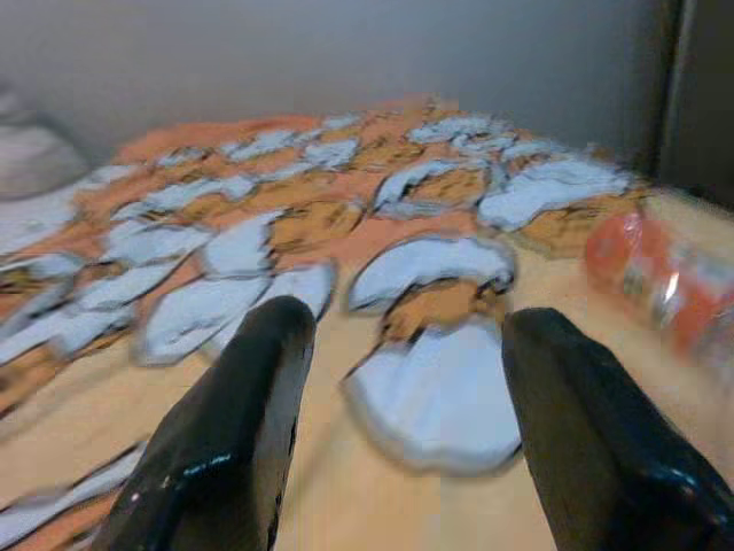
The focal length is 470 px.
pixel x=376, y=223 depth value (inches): 20
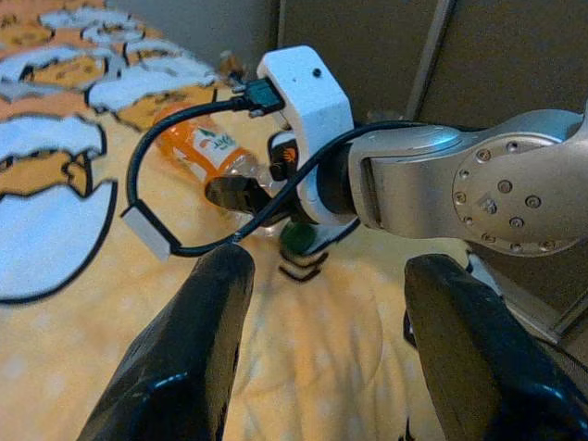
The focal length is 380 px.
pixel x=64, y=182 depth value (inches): 12
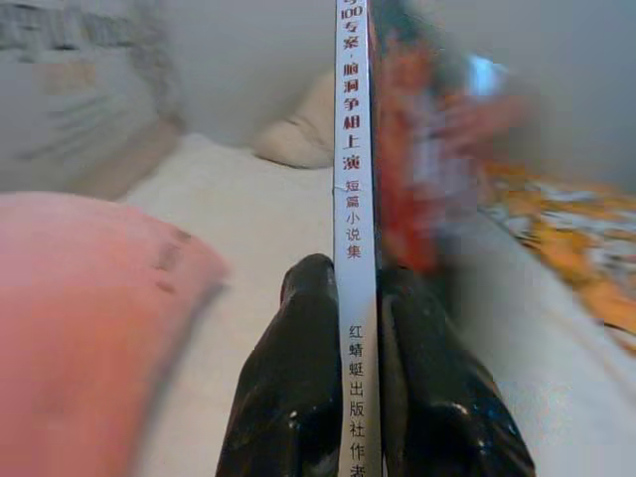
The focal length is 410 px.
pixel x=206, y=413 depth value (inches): 13
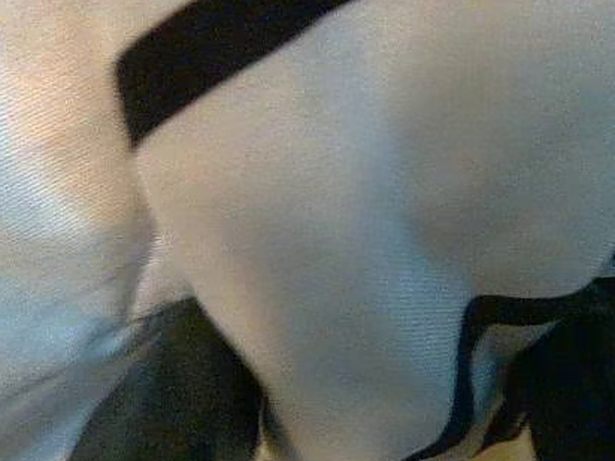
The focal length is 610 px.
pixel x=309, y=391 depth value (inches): 3
